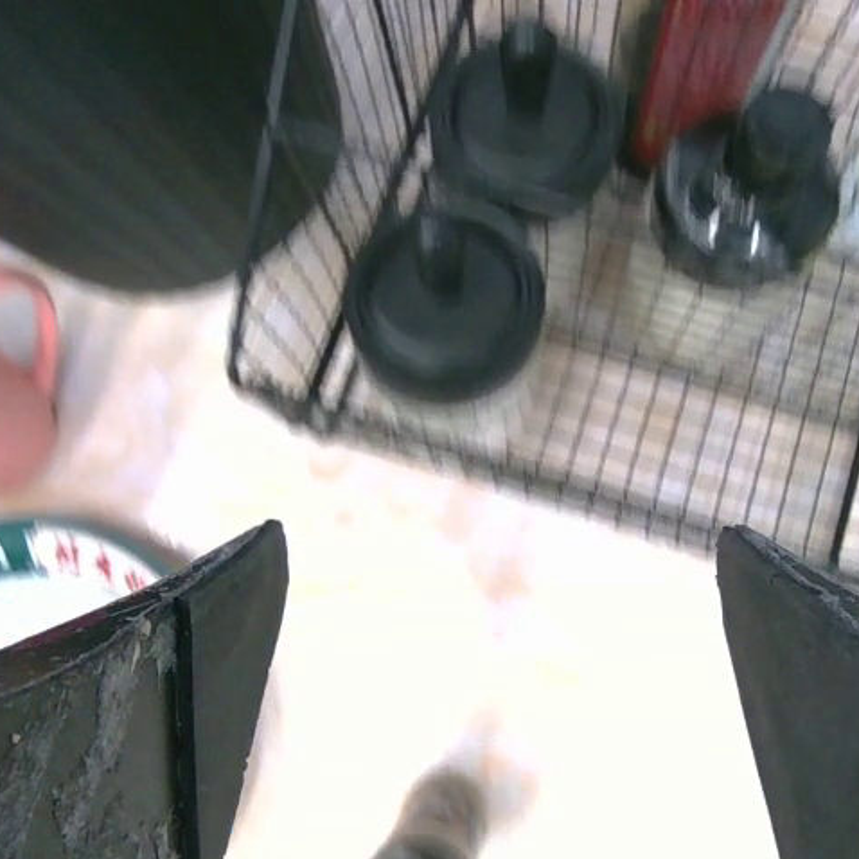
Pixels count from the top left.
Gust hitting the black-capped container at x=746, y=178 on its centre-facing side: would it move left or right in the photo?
Right.
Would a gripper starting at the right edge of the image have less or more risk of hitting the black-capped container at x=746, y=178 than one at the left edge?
More.
